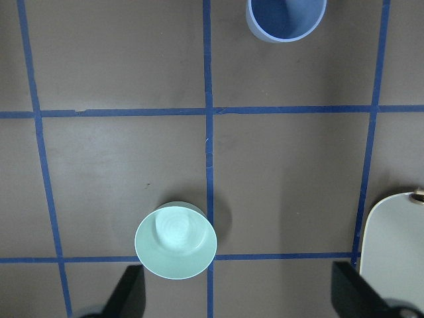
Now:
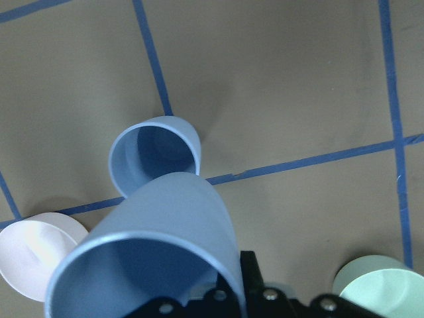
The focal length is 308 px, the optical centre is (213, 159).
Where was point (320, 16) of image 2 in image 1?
out of view
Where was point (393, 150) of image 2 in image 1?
[204, 116]
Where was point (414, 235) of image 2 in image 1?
[216, 191]
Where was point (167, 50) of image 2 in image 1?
out of view
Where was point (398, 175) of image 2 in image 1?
[207, 137]
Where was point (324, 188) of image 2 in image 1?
[150, 137]
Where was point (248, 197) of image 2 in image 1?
[86, 133]
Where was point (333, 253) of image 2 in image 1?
[152, 196]
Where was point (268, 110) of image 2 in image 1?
[110, 61]
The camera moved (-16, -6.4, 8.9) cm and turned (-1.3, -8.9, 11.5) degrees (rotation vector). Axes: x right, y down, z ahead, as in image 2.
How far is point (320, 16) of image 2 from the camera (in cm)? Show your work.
Match in image 1: out of view, so can't triangulate
Depth by eye ≈ 31.1 cm
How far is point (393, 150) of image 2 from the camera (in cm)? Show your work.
Match in image 1: (204, 116)
Lens distortion: small
With the camera's turn undone = (204, 116) rotated by (1.3, 8.9, -11.5) degrees = (243, 107)
Shift in x = 243 - 393 = -150 px
Pixels from centre = 243 - 213 = 30 px
Depth = (focal length · move right - pixels from centre · move ahead) / shift = (308 · (-16) - 30 · 8.9) / (-150) = (-4928 - 267) / (-150) = -5195 / (-150) = 34.6 cm
